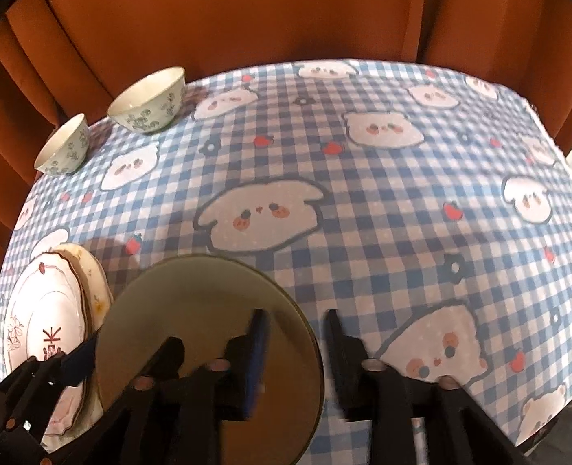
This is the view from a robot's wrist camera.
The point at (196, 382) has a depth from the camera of 0.07 m.
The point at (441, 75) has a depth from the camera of 0.34 m.
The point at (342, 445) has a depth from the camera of 0.12 m.
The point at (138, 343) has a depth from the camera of 0.12 m.
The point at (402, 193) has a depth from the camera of 0.22 m.
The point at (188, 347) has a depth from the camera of 0.13 m.
